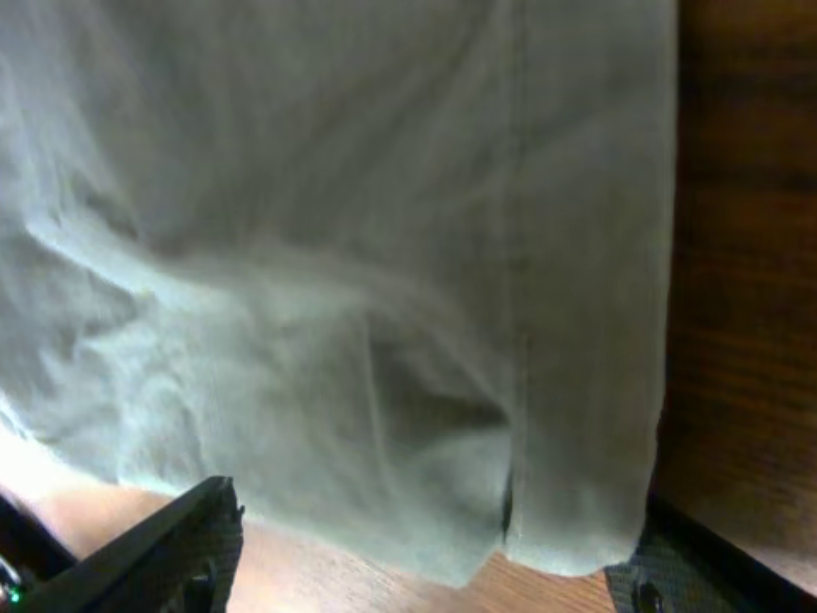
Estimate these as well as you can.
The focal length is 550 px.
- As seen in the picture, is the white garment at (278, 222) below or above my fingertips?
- above
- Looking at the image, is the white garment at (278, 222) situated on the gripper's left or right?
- left
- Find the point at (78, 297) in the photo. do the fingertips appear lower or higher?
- lower
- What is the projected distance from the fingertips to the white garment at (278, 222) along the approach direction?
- 30 millimeters
